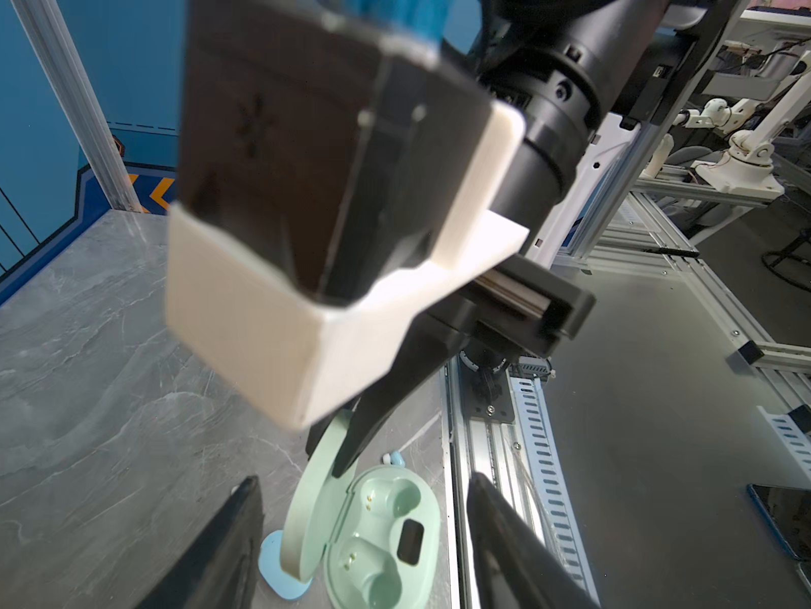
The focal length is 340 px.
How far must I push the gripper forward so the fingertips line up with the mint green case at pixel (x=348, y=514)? 27 millimetres
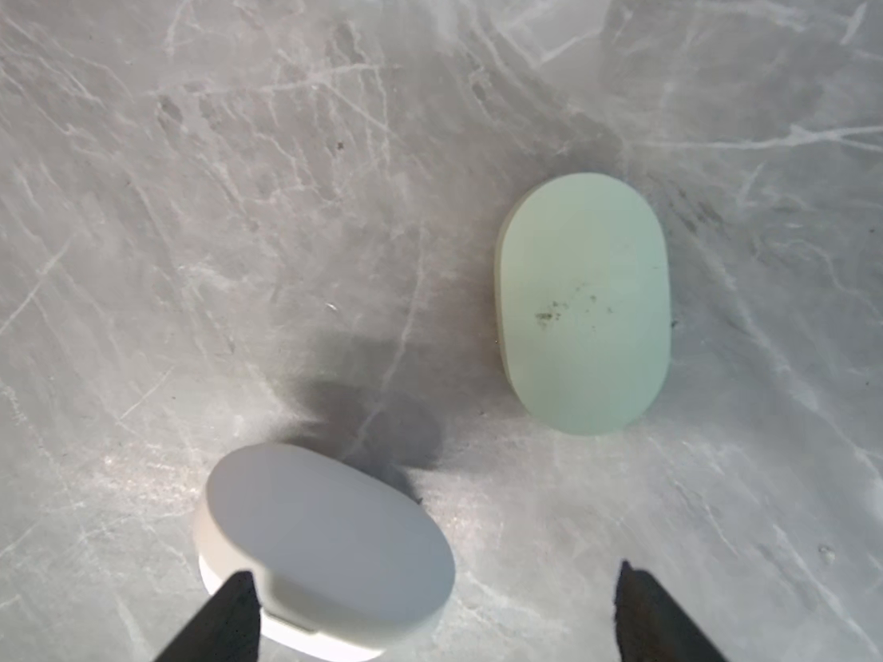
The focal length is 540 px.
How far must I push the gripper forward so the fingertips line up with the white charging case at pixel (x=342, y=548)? 19 millimetres
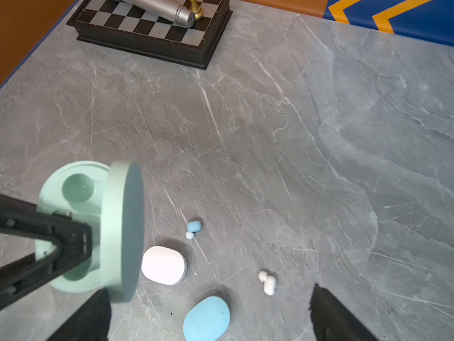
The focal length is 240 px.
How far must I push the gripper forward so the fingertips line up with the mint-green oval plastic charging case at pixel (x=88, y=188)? 42 millimetres
